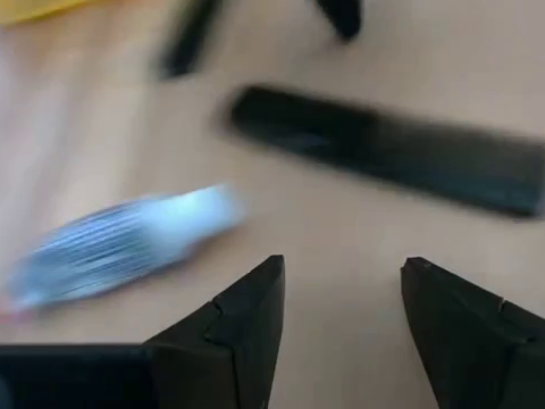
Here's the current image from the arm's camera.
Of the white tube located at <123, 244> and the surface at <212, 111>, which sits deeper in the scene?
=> the surface at <212, 111>
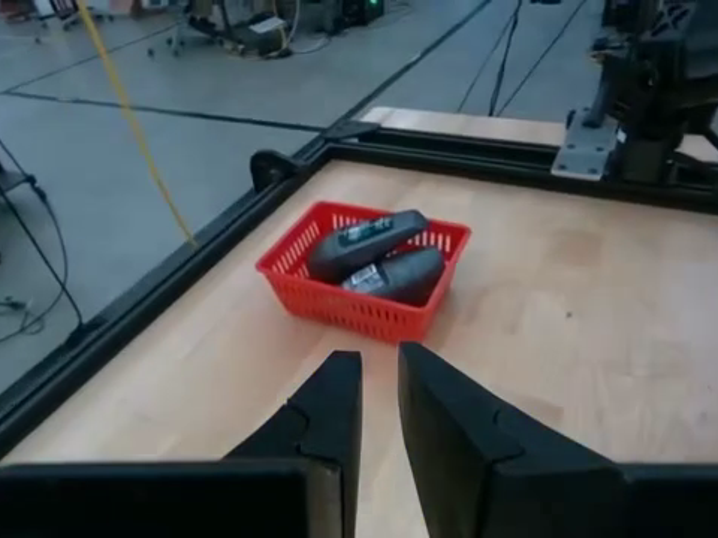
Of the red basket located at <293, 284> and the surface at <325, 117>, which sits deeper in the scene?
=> the surface at <325, 117>
